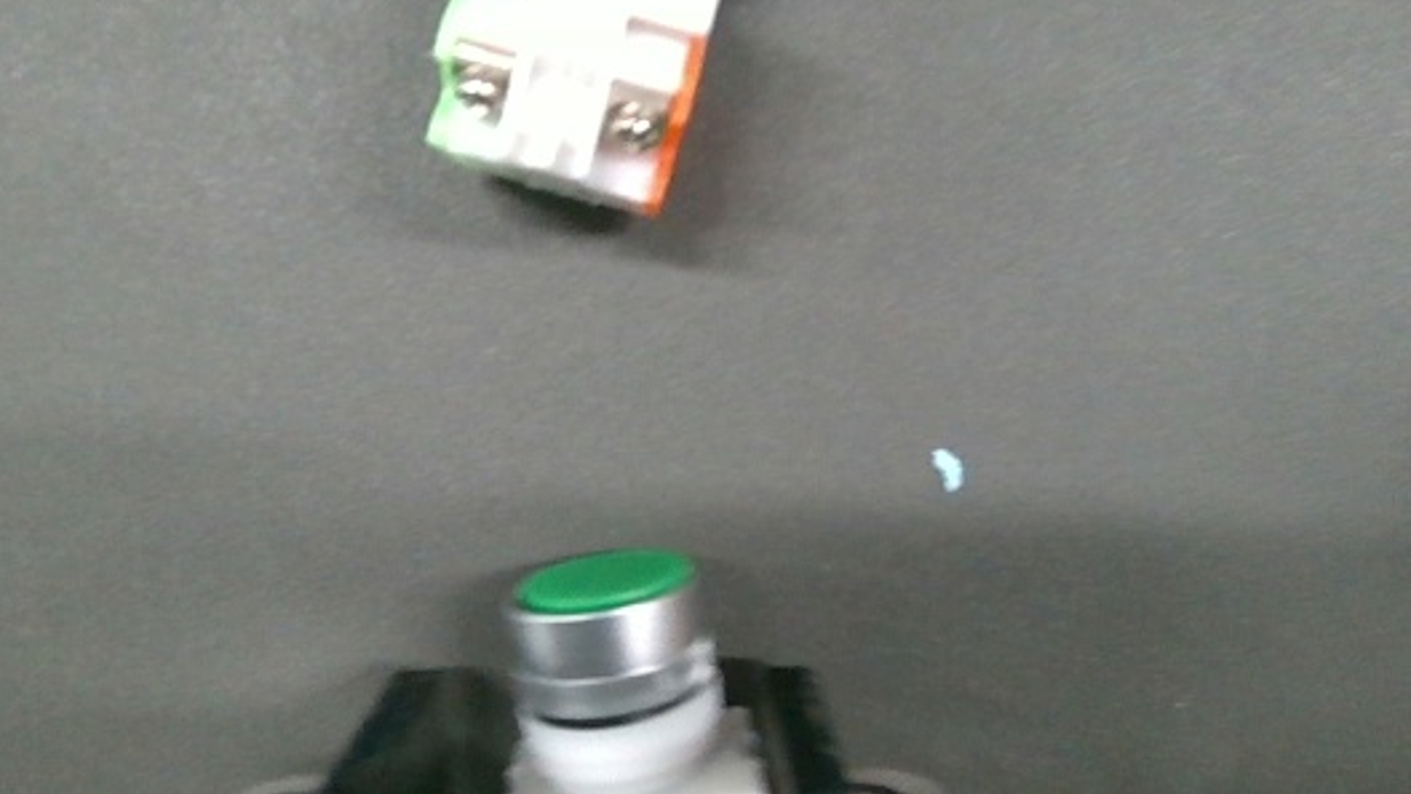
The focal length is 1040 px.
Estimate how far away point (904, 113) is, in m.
0.157
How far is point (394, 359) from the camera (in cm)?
15.8
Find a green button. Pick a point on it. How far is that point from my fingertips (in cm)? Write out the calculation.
Where the fingertips would meet: pixel (605, 769), depth ≈ 16.4 cm
Green button: pixel (599, 581), depth ≈ 14.0 cm
Forward = object depth - fingertip depth = 14.0 - 16.4 = -2.4 cm
Right of the fingertips ≈ 0.1 cm
Down from the fingertips ≈ -3.5 cm
Straight-line distance = √(forward² + right² + down²) = √((-2.4)² + 0.1² + (-3.5)²) = 4.2 cm
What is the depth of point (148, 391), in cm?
15.7
